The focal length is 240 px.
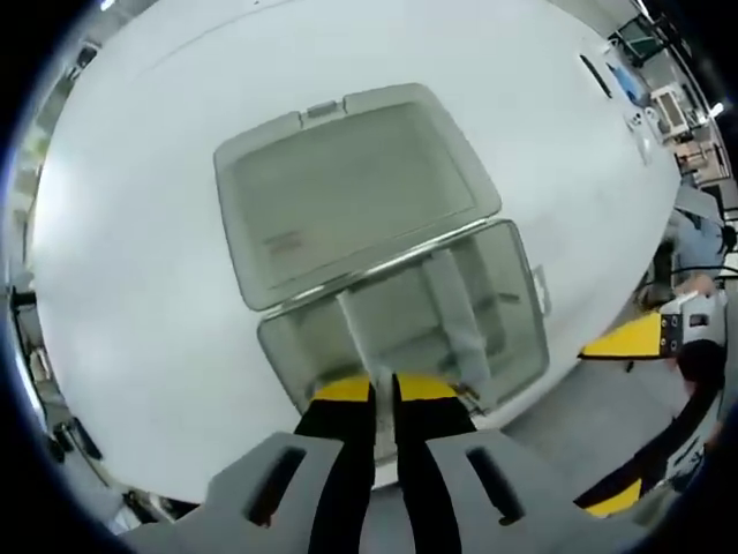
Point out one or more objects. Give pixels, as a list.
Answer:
- thin clear divider (358, 341)
- white table (138, 267)
- clear plastic box (404, 328)

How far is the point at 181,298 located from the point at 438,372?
0.21 m

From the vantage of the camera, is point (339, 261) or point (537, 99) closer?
point (339, 261)

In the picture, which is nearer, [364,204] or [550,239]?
[364,204]

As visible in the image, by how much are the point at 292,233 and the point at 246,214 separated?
34 millimetres

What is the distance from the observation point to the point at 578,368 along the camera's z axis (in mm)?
202

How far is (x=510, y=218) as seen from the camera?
18.4 cm

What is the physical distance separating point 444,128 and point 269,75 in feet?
0.54

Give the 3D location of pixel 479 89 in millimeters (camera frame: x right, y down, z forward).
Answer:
(99, -179, 181)

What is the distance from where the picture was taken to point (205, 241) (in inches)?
5.87

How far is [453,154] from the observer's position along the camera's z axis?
0.500 ft

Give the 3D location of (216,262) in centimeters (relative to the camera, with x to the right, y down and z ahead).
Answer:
(-12.0, -0.4, 15.1)

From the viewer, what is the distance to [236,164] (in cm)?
13.4

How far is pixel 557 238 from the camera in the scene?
0.629ft

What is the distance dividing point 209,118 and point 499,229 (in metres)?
0.25

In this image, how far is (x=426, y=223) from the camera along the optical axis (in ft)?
0.49

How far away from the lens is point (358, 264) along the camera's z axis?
13.9 centimetres

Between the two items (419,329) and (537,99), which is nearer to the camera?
(419,329)
